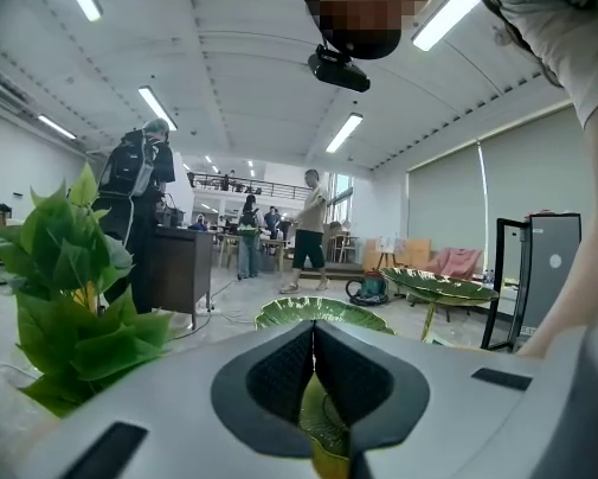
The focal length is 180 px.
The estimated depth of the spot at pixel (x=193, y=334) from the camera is 1.13 metres.
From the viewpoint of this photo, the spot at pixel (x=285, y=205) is 5.36 metres away.
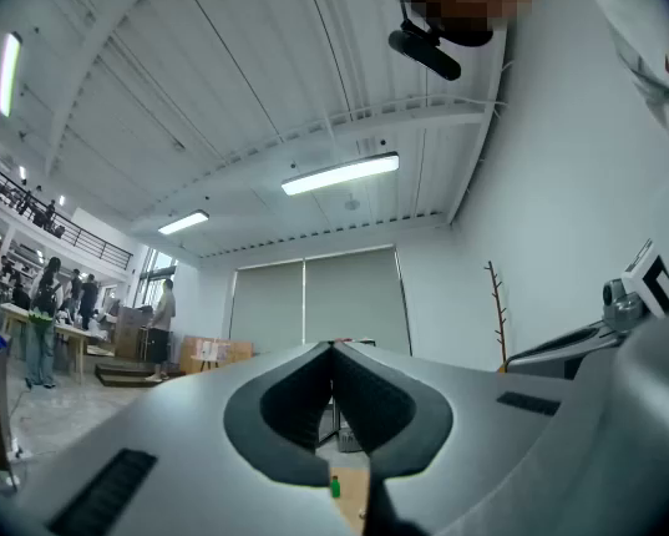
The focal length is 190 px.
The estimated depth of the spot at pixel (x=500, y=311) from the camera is 1.93 metres.
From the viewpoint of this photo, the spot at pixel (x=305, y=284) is 3.51 metres away.
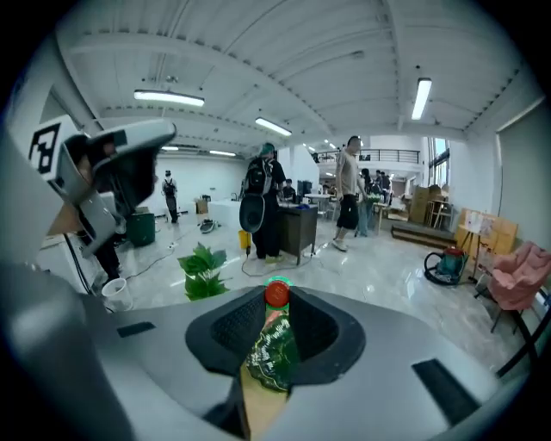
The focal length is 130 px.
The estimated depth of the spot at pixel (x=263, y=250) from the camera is 1.81 metres.
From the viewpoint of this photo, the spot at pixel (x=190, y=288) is 0.41 metres away.
